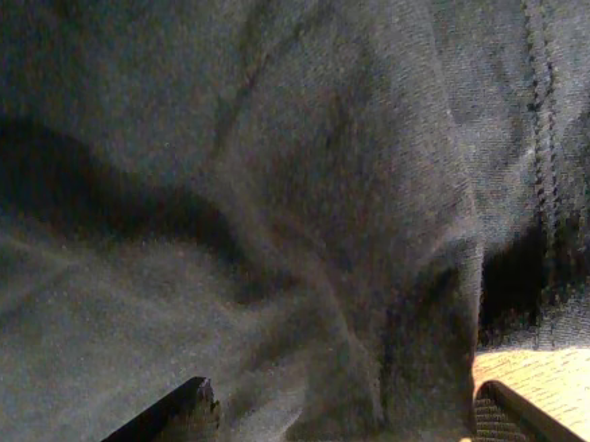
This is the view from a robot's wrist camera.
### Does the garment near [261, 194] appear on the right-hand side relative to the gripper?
No.

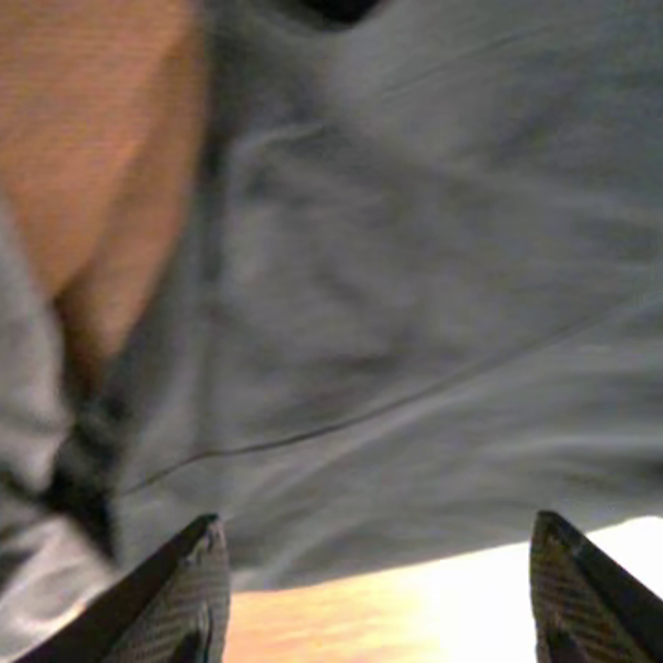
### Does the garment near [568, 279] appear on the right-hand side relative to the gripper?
Yes.

